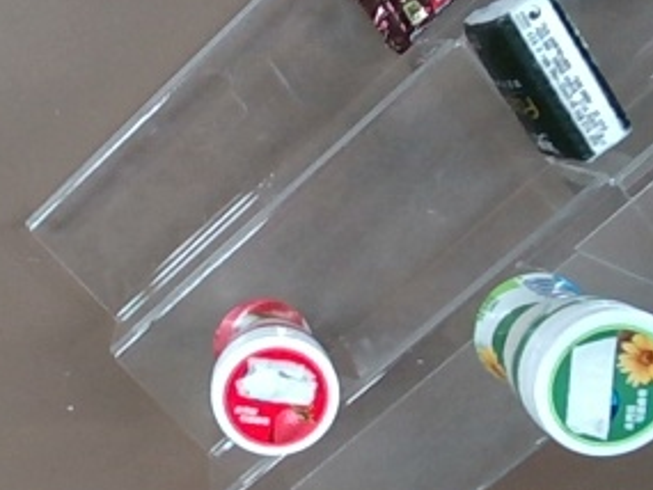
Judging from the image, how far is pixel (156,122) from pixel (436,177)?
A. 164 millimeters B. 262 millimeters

A

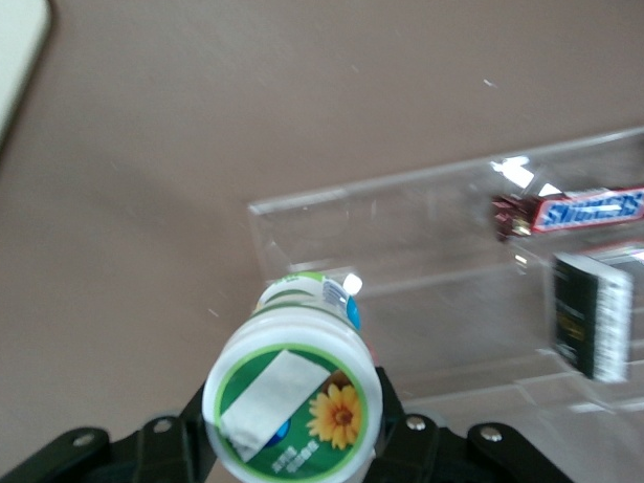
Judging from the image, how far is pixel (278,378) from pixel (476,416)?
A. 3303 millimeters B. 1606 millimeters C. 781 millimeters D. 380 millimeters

D

